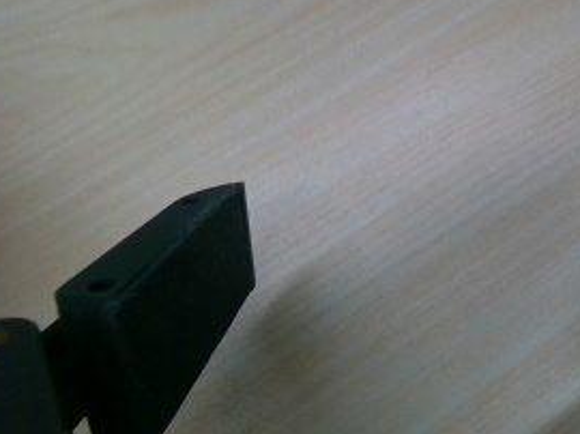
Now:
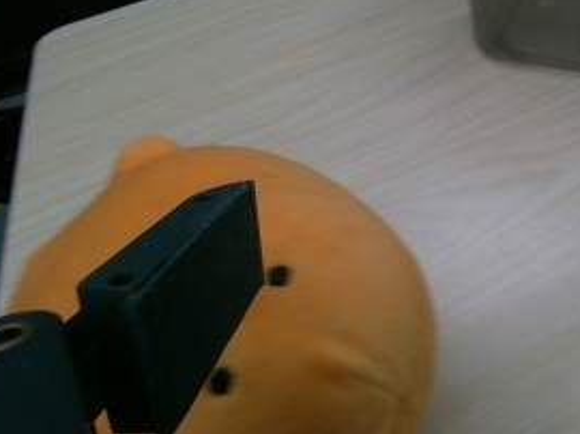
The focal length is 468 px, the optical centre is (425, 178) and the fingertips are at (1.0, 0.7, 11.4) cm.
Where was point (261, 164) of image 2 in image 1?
out of view
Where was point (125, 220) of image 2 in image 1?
out of view
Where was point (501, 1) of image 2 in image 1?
out of view
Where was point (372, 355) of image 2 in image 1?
out of view
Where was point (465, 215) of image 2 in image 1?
[145, 46]
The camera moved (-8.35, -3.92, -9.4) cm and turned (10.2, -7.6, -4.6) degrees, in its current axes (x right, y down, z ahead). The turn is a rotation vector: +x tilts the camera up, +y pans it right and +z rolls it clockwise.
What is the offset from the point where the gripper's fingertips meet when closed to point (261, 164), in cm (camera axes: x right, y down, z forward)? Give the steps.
In image 1: out of view, so can't triangulate
Depth ≈ 15.1 cm
Right of the camera = (x - centre x) × depth / focal length = (261 - 425) × 15.1 / 468 = -5.3 cm
Down from the camera = (y - centre y) × depth / focal length = (164 - 178) × 15.1 / 468 = -0.5 cm
From the fingertips = (right, down, depth) - fingertips = (-5.3, -0.5, 15.1) - (1.0, 0.7, 11.4) = (-6.3, -1.2, 3.7) cm
Is that point where the fingertips would close? no
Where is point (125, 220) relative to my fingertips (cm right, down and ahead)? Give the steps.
In image 1: out of view, so can't triangulate
Depth ≈ 12.3 cm
Right of the camera = (x - centre x) × depth / focal length = (125 - 425) × 12.3 / 468 = -7.9 cm
Down from the camera = (y - centre y) × depth / focal length = (220 - 178) × 12.3 / 468 = 1.1 cm
From the fingertips = (right, down, depth) - fingertips = (-7.9, 1.1, 12.3) - (1.0, 0.7, 11.4) = (-8.9, 0.4, 0.9) cm
Is that point where the fingertips would close? no
